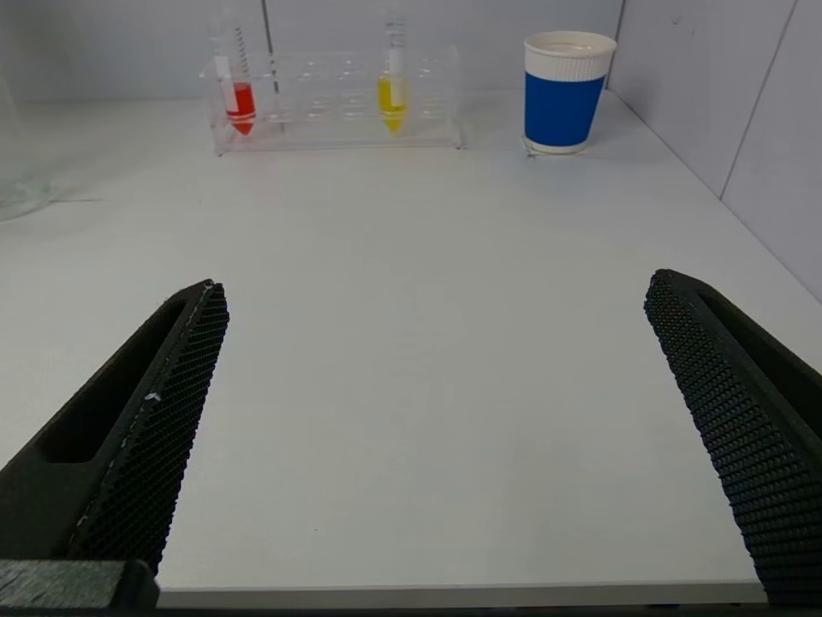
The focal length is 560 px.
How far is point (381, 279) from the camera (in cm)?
36.7
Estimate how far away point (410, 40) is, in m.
0.64
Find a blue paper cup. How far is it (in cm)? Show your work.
Location: (566, 54)
Opposite edges: (526, 92), (600, 92)
Span in the image = 600 - 526 = 74 px
Actual span: about 6.3 cm
Depth = focal length * actual span / span in the image = 560 * 6.3 / 74 = 47.7 cm
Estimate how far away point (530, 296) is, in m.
0.35
